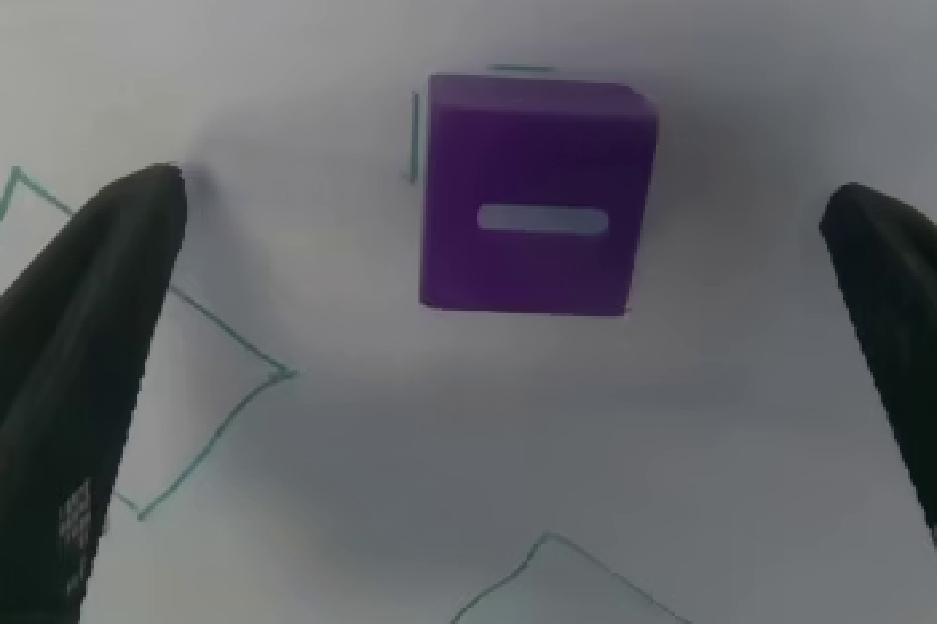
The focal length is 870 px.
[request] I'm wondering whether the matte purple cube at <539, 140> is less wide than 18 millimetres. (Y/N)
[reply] N
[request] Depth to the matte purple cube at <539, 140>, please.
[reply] Around 11.1 centimetres.
